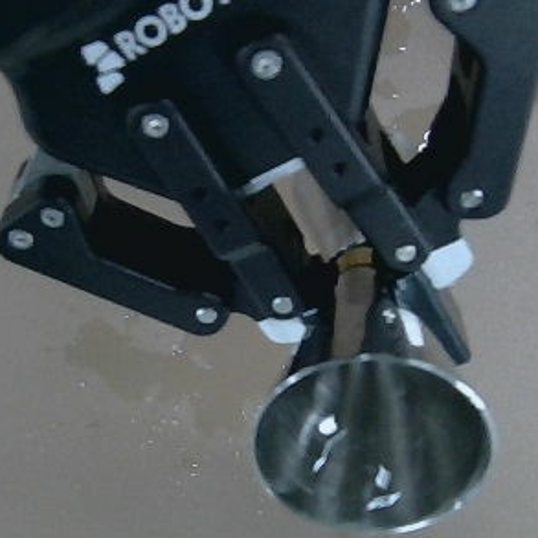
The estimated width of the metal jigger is 4.7 cm.
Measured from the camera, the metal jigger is 17.9 cm away.
